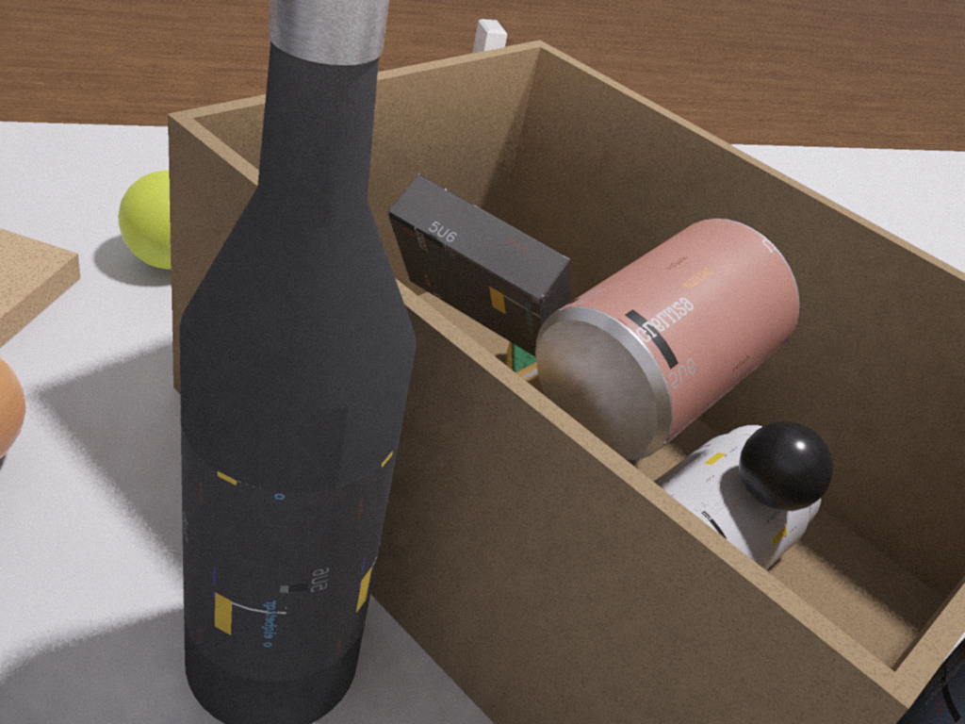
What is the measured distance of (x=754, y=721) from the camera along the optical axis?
30.6 cm

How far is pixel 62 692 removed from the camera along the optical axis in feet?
1.299

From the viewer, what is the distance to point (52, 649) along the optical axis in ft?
1.344

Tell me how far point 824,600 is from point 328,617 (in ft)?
0.938

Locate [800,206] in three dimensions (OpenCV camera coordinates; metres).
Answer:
(0.170, -0.083, 0.507)

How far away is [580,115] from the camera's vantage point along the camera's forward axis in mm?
590

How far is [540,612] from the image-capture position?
1.206 feet

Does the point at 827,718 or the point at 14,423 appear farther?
the point at 14,423

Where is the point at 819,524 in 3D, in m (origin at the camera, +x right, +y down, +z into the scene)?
(0.196, 0.095, 0.554)

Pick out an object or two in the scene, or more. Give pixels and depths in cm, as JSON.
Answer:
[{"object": "can", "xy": [668, 335], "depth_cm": 38.8}, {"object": "bottle", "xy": [293, 390], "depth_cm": 28.1}]

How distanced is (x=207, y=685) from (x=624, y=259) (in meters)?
0.356

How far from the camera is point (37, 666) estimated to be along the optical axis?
1.320ft

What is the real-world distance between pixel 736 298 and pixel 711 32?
307.3cm

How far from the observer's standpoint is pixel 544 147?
62.0 cm

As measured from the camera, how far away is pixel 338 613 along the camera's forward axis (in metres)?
0.362

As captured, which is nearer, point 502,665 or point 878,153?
point 502,665

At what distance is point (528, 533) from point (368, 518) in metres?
0.061

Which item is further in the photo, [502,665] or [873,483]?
[873,483]
